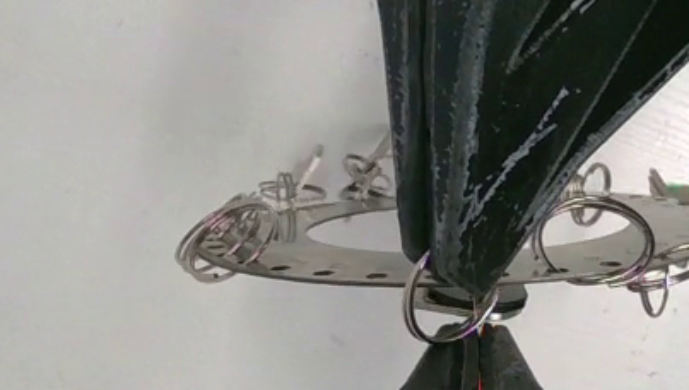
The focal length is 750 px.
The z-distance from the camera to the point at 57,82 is 38.1 centimeters.
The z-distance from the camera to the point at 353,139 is 36.5 centimeters.
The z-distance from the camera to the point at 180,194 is 37.9 centimeters.
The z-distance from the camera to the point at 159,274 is 38.4 centimeters.
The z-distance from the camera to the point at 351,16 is 36.0 centimeters.
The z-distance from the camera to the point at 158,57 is 37.4 centimeters.
